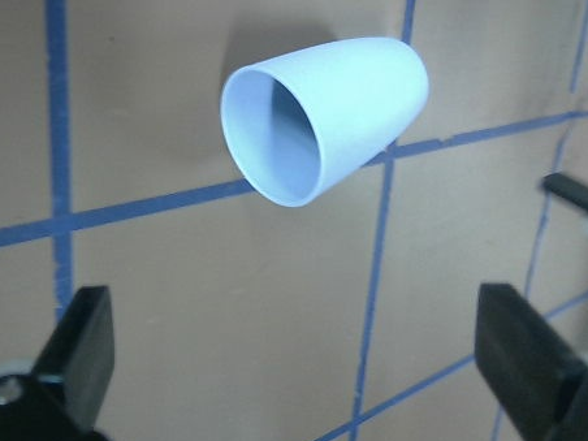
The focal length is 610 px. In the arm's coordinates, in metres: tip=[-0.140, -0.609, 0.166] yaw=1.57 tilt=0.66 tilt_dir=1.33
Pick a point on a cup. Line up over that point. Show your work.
Cup: at (312, 112)
Where the gripper would land: (64, 129)
Offset right in the image ~ 0.096 m
Offset up in the image ~ 0.006 m
Image right, in the arm's axes = (cos(yaw), sin(yaw)) = (cos(1.57), sin(1.57)) = (0.001, 1.000)
Image up, in the arm's axes = (-sin(yaw), cos(yaw)) = (-1.000, 0.001)
Move = offset right * image right + offset up * image up = 0.096 * (0.001, 1.000) + 0.006 * (-1.000, 0.001) = (-0.006, 0.096) m
Goal = tip + move = (-0.140, -0.609) + (-0.006, 0.096) = (-0.146, -0.513) m
Distance to move = sqrt((-0.006)**2 + 0.096**2) = 0.096 m
Lined up before moving (within 0.02 m)? 0.096 >= 0.02, so no
